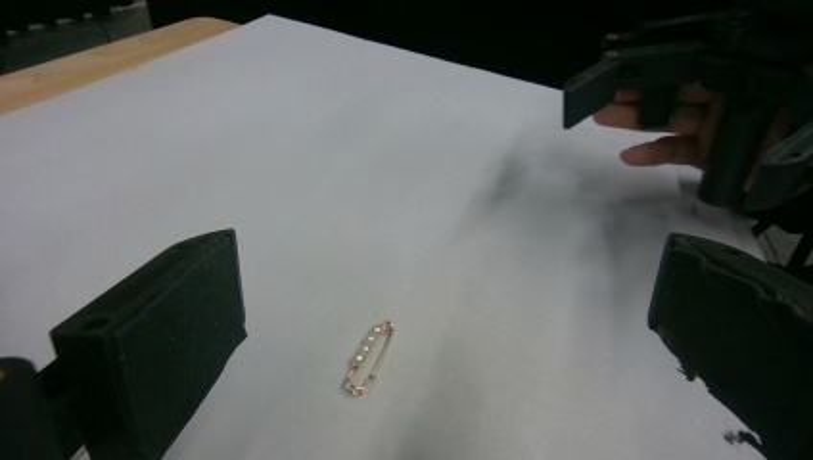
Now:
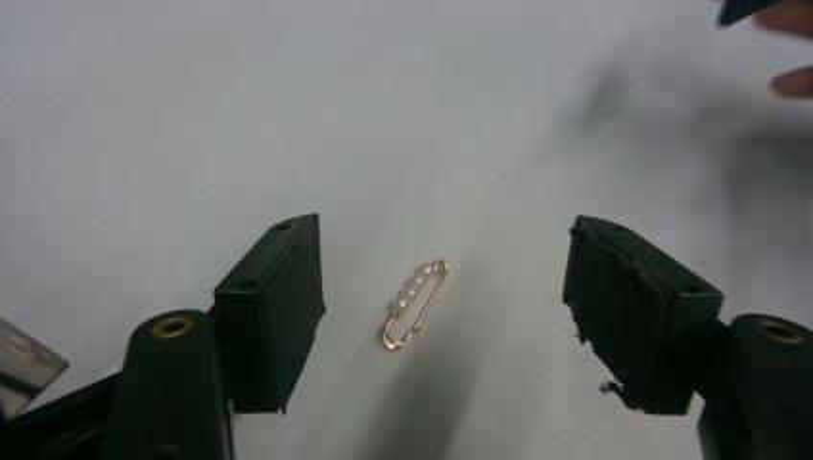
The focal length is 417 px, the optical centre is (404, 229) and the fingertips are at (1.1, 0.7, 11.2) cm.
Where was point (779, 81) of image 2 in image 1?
[624, 154]
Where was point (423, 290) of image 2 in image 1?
[375, 346]
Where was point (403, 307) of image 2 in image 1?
[360, 360]
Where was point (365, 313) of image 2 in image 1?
[330, 369]
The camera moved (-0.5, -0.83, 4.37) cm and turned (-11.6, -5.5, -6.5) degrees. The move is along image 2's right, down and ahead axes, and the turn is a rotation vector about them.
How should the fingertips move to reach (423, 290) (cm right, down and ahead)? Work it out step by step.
Match in image 1: (375, 346)
Lens distortion: small
With the camera's turn undone = (375, 346) rotated by (11.6, 5.5, 6.5) degrees = (408, 257)
Disparity in y = 257 - 290 = -33 px
Pixels from centre = 257 - 229 = 28 px
Depth = (focal length * move down - pixels from centre * move ahead) / disparity = (417 * (-0.83) - 28 * 4.37) / (-33) = (-346.11 - 122.36) / (-33) = -468.47 / (-33) = 14.2 cm
Right of the camera = (x - centre x) * depth / focal length = (423 - 404) * 14.2 / 417 = 0.6 cm
Down from the camera = (y - centre y) * depth / focal length = (290 - 229) * 14.2 / 417 = 2.1 cm
Offset = (right, down, depth) - fingertips = (0.6, 2.1, 14.2) - (1.1, 0.7, 11.2) = (-0.5, 1.4, 3.0) cm
Between the fingers? no
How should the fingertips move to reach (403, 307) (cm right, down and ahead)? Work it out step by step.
Match in image 1: (360, 360)
Lens distortion: small
With the camera's turn undone = (360, 360) rotated by (11.6, 5.5, 6.5) degrees = (392, 268)
Disparity in y = 268 - 307 = -39 px
Pixels from centre = 268 - 229 = 39 px
Depth = (focal length * move down - pixels from centre * move ahead) / disparity = (417 * (-0.83) - 39 * 4.37) / (-39) = (-346.11 - 170.43) / (-39) = -516.54 / (-39) = 13.2 cm
Right of the camera = (x - centre x) * depth / focal length = (403 - 404) * 13.2 / 417 = 0.0 cm
Down from the camera = (y - centre y) * depth / focal length = (307 - 229) * 13.2 / 417 = 2.5 cm
Offset = (right, down, depth) - fingertips = (0.0, 2.5, 13.2) - (1.1, 0.7, 11.2) = (-1.1, 1.8, 2.0) cm
Between the fingers? no
